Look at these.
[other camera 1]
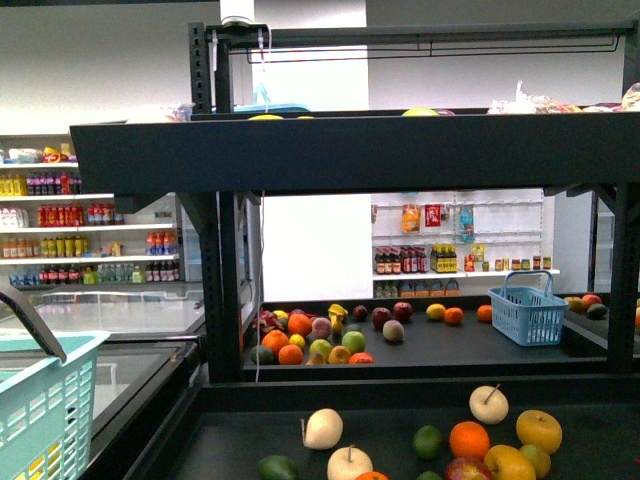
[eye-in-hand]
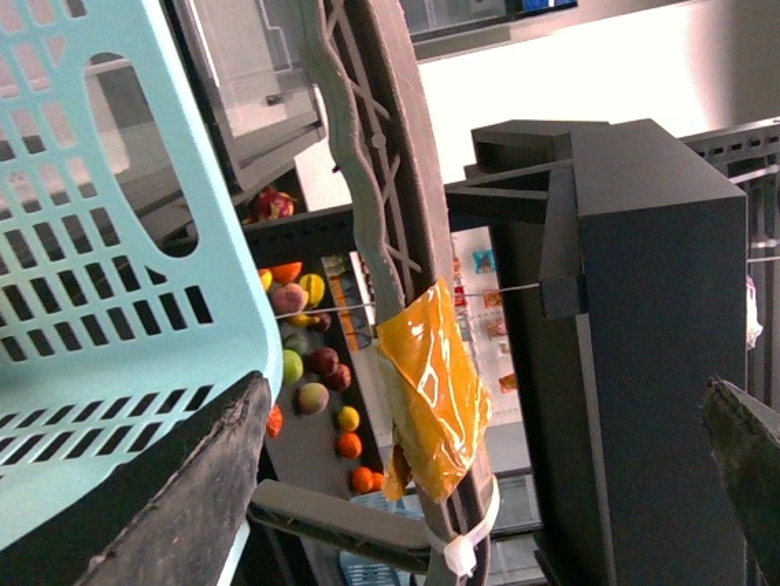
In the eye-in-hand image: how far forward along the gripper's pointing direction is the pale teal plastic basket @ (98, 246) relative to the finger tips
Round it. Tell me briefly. 0.18 metres or so.
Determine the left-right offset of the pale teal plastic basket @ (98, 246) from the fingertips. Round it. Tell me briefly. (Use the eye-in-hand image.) Looks like 0.19 metres left.
